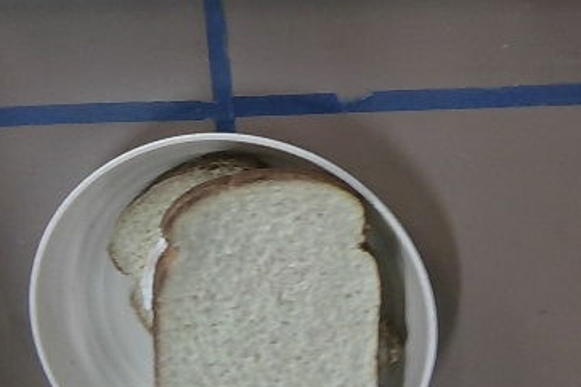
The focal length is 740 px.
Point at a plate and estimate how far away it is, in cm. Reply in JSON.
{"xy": [95, 350], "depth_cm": 39.0}
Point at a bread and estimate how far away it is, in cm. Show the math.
Position in the image: (267, 275)
Opposite edges: (155, 316), (379, 308)
Span in pixels = √((379 − 155)² + (316 − 308)²) = 224 px
Physical span ≈ 10.1 cm
Depth = focal length × physical span ÷ span in pixels = 740 × 10.1 ÷ 224 = 33.4 cm
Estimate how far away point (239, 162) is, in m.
0.344
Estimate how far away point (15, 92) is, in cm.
36.2
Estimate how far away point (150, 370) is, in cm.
39.5
